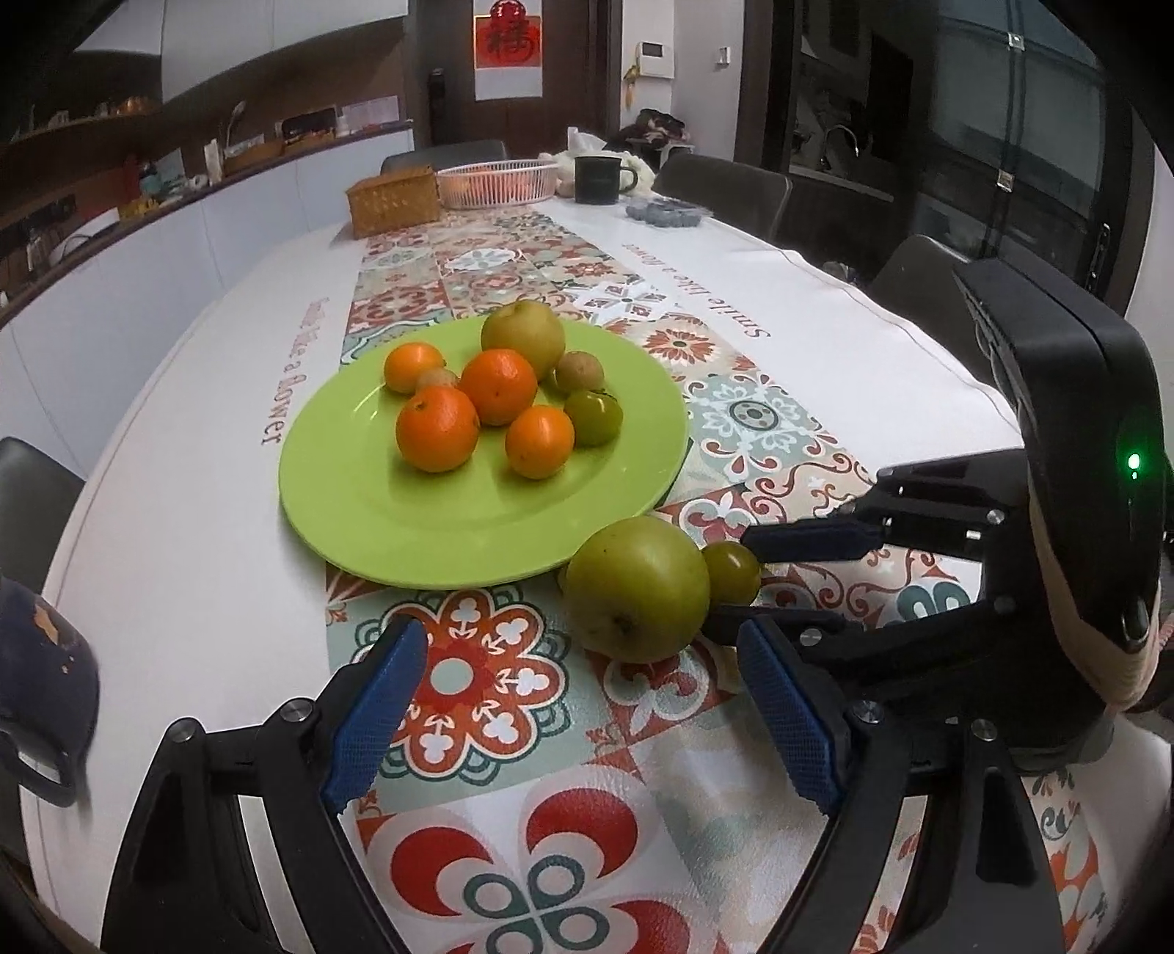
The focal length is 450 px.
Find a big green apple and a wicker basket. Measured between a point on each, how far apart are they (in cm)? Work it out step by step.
Big green apple: pixel (637, 589), depth ≈ 12.9 cm
Wicker basket: pixel (393, 200), depth ≈ 58.9 cm
Difference across the image ≈ 62.3 cm
Depth difference = 58.9 − 12.9 = 46.0 cm
Total distance = √(difference across the image² + depth difference²) = √(62.3² + 46.0²) = 77.4 cm
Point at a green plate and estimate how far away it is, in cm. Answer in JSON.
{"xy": [367, 514], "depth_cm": 18.8}
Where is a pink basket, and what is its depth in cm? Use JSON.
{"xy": [497, 183], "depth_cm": 65.2}
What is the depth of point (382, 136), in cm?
115.6
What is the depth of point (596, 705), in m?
0.146
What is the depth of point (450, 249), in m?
0.497
